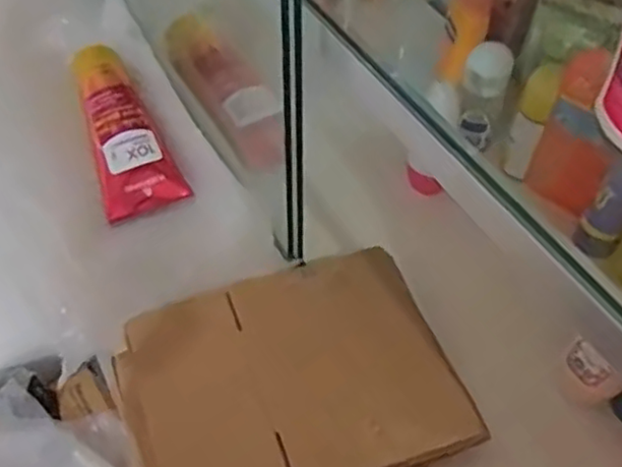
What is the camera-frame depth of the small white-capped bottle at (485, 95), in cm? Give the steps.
Edges: (497, 41), (470, 143)
True size parallel to the image plane: about 9.4 cm
Size in the image = sqrt((497 - 470)^2 + (143 - 41)^2) = 106 px
Focal length: about 670 px
Distance from the camera = focal length * true size / size in the image = 670 * 9.4 / 106 = 59.4 cm
